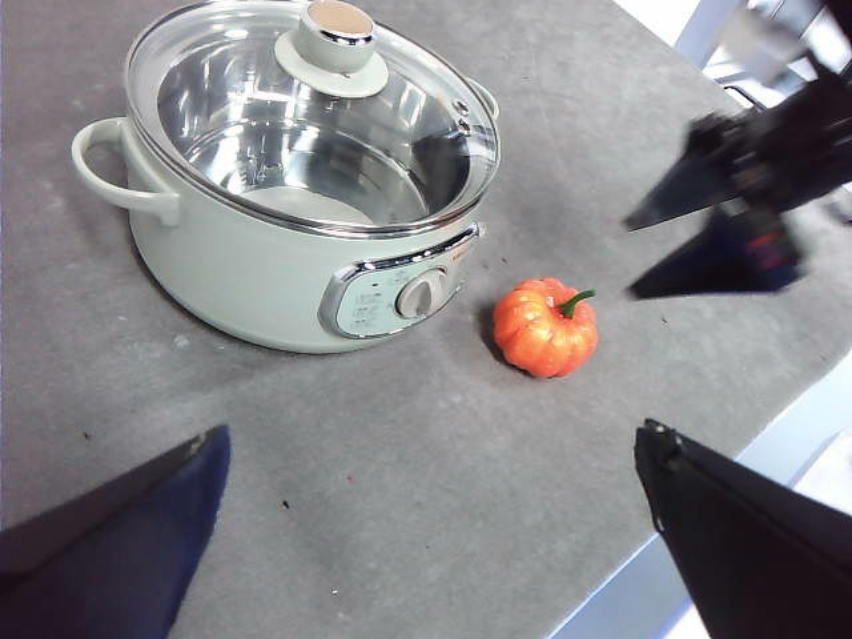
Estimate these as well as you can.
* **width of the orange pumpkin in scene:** 8.1 cm
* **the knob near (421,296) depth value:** 40.9 cm
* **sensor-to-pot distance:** 49.8 cm
